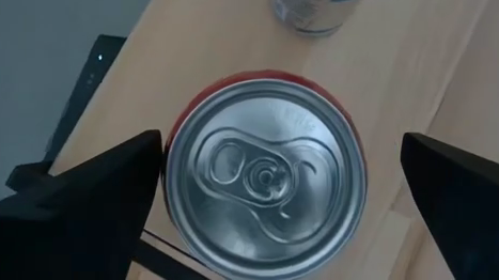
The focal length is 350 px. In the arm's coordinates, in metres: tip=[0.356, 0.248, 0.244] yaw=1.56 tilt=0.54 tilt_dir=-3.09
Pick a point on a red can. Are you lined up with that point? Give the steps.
Red can: at (263, 179)
Going straight down, the gripper lands at: (291, 151)
Gap right in the image ≈ -0.008 m
Gap up in the image ≈ -0.008 m
Image right, in the arm's axes = (cos(yaw), sin(yaw)) = (cos(1.56), sin(1.56)) = (0.011, 1.000)
Image up, in the arm's axes = (-sin(yaw), cos(yaw)) = (-1.000, 0.011)
Move = gap right × image right + gap up × image up = -0.008 × (0.011, 1.000) + (-0.008) × (-1.000, 0.011) = (0.008, -0.008) m
New position = tip + move = (0.356, 0.248) + (0.008, -0.008) = (0.364, 0.240) m
Distance to move = √(0.008² + (-0.008)²) = 0.011 m
Lined up (within 0.02 m)? 0.011 < 0.02, so yes
